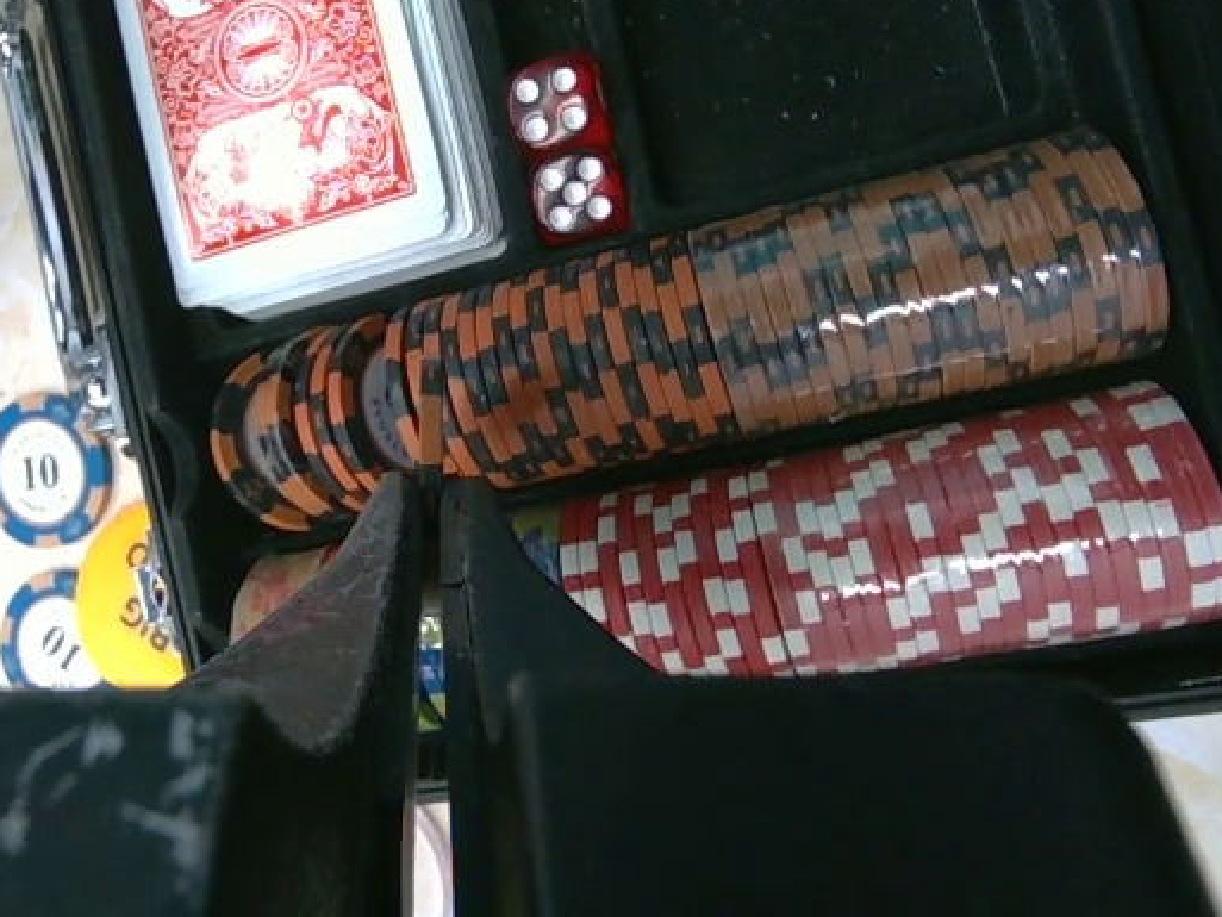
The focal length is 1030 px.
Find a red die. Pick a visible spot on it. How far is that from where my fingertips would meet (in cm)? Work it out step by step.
Where the fingertips would meet: pixel (442, 495), depth ≈ 14.9 cm
Red die: pixel (556, 96), depth ≈ 19.8 cm
Forward = object depth − fingertip depth = 19.8 − 14.9 = 4.9 cm
Right of the fingertips ≈ 2.0 cm
Down from the fingertips ≈ -7.0 cm
Distance = √(forward² + right² + down²) = √(4.9² + 2.0² + (-7.0)²) = 8.8 cm
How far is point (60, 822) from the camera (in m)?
0.031
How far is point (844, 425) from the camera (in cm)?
18.7
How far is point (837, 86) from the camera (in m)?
0.204
